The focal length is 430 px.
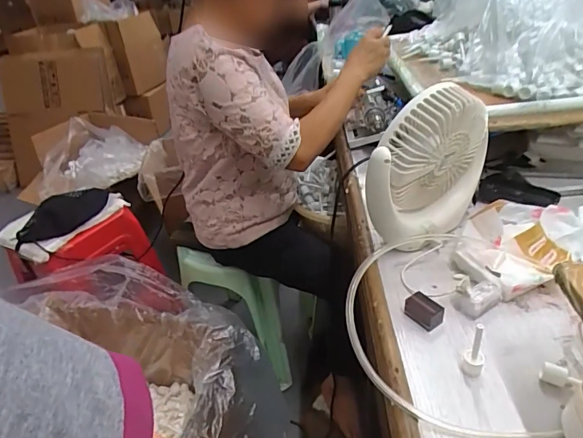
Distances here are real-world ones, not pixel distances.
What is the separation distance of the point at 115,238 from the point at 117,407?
1.114 meters

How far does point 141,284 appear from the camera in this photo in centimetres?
99.3

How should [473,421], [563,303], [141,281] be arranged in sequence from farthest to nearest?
[141,281] > [563,303] > [473,421]

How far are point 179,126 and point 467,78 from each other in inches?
21.96

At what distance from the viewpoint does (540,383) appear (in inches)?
16.68

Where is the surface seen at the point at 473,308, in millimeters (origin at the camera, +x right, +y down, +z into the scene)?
(207, 102, 492)

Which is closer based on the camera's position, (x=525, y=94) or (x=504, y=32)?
(x=525, y=94)

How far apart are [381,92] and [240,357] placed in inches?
22.99

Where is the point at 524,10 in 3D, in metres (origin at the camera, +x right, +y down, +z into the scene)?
(0.414, -0.370, 0.768)

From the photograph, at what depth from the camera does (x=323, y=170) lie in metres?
1.090

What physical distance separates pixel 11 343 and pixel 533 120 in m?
0.700

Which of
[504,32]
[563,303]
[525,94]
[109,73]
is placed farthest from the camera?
[109,73]

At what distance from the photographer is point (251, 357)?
80.6 cm

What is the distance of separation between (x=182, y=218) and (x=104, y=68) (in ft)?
4.750

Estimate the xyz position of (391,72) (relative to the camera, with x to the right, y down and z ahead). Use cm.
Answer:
(22.7, -33.3, 98.3)

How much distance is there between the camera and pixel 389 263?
1.940 feet

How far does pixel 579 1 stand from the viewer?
2.513 ft

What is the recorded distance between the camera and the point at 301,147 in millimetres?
756

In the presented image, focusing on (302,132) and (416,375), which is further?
(302,132)

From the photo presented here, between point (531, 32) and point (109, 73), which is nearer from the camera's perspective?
point (531, 32)

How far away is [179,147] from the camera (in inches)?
35.04

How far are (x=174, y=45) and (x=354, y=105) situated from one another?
39.3 cm

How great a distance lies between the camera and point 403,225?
594 mm
